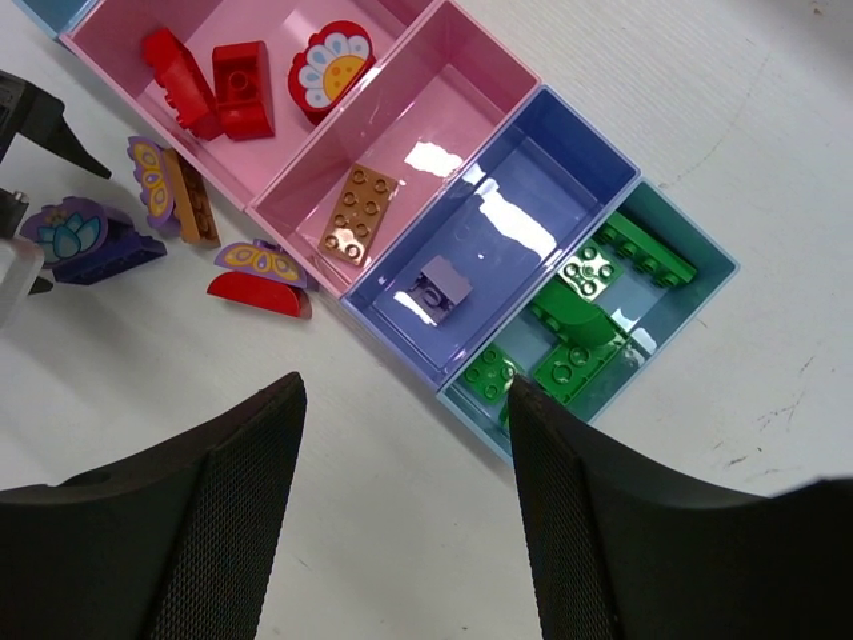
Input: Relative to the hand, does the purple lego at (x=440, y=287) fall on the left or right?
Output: right
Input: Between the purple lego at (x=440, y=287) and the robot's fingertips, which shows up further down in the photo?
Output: the robot's fingertips
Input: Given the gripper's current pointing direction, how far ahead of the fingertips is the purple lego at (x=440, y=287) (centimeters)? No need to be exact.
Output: approximately 14 cm
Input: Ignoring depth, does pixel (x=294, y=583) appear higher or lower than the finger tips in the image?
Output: lower
